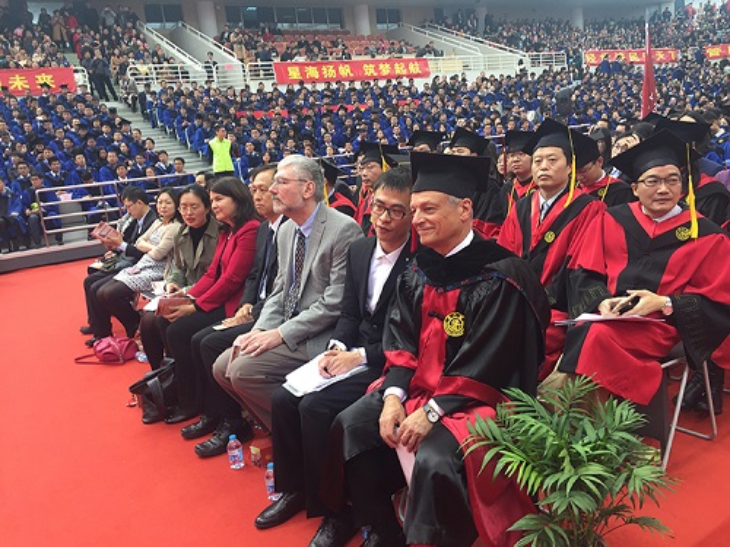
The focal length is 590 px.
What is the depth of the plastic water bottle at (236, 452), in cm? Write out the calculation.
Opposite edges: (232, 434), (237, 470)
Real size ~ 18.8 cm
Apparent size = sqrt((237 - 232)**2 + (470 - 434)**2) = 36 px
Depth = focal length * real size / apparent size = 590 * 18.8 / 36 = 308.1 cm
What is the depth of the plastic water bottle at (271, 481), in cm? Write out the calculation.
Opposite edges: (267, 464), (275, 501)
Real size ~ 18.1 cm
Apparent size = sqrt((275 - 267)**2 + (501 - 464)**2) = 38 px
Depth = focal length * real size / apparent size = 590 * 18.1 / 38 = 281.0 cm
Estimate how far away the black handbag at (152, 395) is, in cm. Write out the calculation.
Opposite edges: (164, 359), (164, 420)
Real size ~ 37.7 cm
Apparent size = 420 - 359 = 61 px
Depth = focal length * real size / apparent size = 590 * 37.7 / 61 = 364.6 cm
